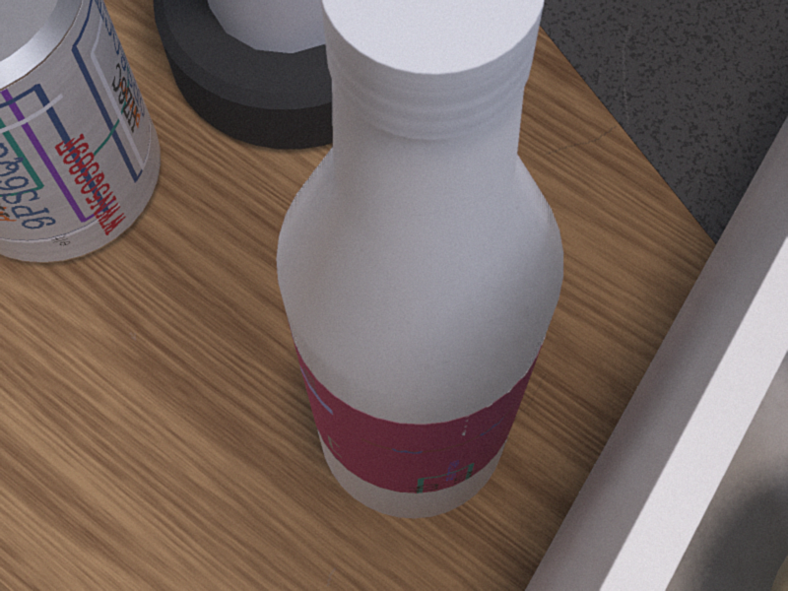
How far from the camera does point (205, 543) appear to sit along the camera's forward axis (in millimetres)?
349

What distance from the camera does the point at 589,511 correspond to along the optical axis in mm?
239

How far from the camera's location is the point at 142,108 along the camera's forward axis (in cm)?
36.7

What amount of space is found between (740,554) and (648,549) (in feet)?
0.76

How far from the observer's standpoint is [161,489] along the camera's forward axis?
14.00 inches

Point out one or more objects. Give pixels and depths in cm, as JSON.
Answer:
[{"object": "bottle", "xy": [421, 250], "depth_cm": 19.2}]

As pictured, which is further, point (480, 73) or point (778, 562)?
point (778, 562)

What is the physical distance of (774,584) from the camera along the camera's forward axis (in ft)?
0.92

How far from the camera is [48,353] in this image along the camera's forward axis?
0.37 metres

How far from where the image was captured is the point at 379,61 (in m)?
0.14

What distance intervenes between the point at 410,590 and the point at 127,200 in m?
0.16

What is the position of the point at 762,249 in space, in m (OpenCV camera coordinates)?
(0.057, -0.007, 0.173)

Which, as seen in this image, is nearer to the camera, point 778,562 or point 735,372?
point 735,372

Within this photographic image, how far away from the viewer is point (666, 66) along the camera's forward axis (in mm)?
411

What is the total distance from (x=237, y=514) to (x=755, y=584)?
0.16 meters

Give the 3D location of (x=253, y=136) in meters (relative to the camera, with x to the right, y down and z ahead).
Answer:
(-0.049, -0.055, 0.390)

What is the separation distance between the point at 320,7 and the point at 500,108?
0.697 ft

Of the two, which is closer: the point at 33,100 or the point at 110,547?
the point at 33,100
